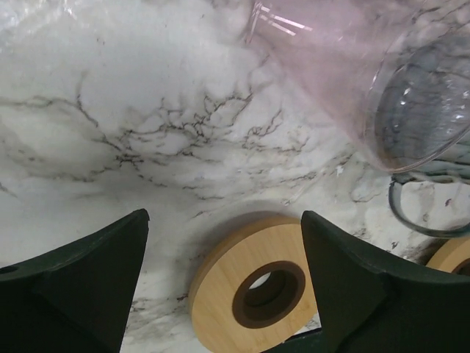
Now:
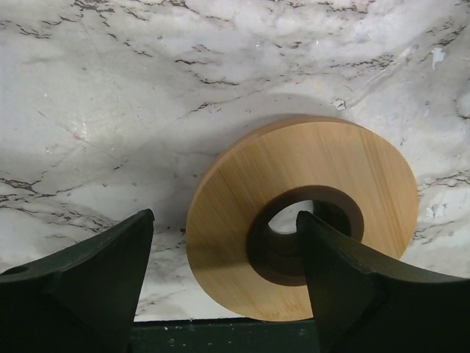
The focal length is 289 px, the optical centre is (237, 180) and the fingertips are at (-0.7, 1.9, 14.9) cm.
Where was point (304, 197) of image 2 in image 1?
[270, 269]
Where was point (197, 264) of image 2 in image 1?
[199, 327]
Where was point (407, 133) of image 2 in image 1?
[325, 213]
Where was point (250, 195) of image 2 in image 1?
[236, 274]
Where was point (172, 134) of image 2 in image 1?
[177, 234]
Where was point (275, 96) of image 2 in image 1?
[247, 202]
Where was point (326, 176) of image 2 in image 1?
[283, 254]
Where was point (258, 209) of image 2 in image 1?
[241, 281]
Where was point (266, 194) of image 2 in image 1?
[247, 271]
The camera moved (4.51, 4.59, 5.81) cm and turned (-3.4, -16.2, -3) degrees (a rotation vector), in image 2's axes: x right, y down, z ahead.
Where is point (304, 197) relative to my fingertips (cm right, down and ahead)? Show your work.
Match in image 1: (270, 269)
Lens distortion: small
Without the rotation = (270, 269) rotated by (3.4, 16.2, 3) degrees = (352, 260)
Parallax in y = 260 − 197 = 63 px
Pixels from centre = 260 − 180 = 80 px
Depth = (focal length × move down − pixels from centre × move ahead) ÷ parallax = (289 × 4.59 − 80 × 5.81) ÷ 63 = (1326.51 − 464.8) ÷ 63 = 861.71 ÷ 63 = 13.7 cm
Right of the camera = (x − centre x) × depth ÷ focal length = (304 − 237) × 13.7 ÷ 289 = 3.2 cm
Down from the camera = (y − centre y) × depth ÷ focal length = (197 − 180) × 13.7 ÷ 289 = 0.8 cm
Offset = (right, down, depth) − fingertips = (3.2, 0.8, 13.7) − (-0.7, 1.9, 14.9) = (3.9, -1.1, -1.2) cm
Between the fingers? maybe
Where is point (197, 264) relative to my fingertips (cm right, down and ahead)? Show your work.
Match in image 1: (199, 327)
Lens distortion: small
Without the rotation = (199, 327) rotated by (3.4, 16.2, 3) degrees = (274, 306)
Parallax in x = 274 − 197 = 77 px
Pixels from centre = 274 − 237 = 37 px
Depth = (focal length × move right − pixels from centre × move ahead) ÷ parallax = (289 × 4.51 − 37 × 5.81) ÷ 77 = (1303.39 − 214.97) ÷ 77 = 1088.42 ÷ 77 = 14.1 cm
Right of the camera = (x − centre x) × depth ÷ focal length = (197 − 237) × 14.1 ÷ 289 = -2.0 cm
Down from the camera = (y − centre y) × depth ÷ focal length = (264 − 180) × 14.1 ÷ 289 = 4.1 cm
Offset = (right, down, depth) − fingertips = (-2.0, 4.1, 14.1) − (-0.7, 1.9, 14.9) = (-1.3, 2.2, -0.8) cm
Between the fingers? yes
